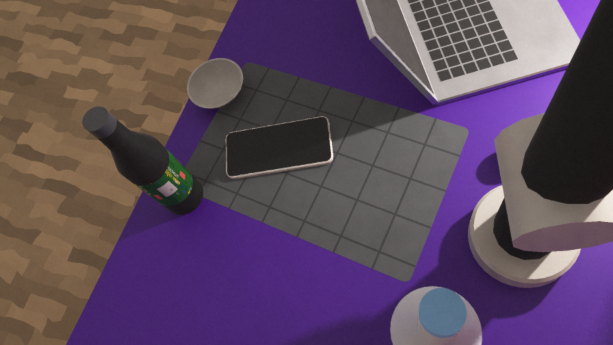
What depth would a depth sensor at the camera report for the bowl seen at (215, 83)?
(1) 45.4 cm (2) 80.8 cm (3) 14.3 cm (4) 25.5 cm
2
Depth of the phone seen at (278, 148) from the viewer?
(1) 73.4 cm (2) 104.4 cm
1
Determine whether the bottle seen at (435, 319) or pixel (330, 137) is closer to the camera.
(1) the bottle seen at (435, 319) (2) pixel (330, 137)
1
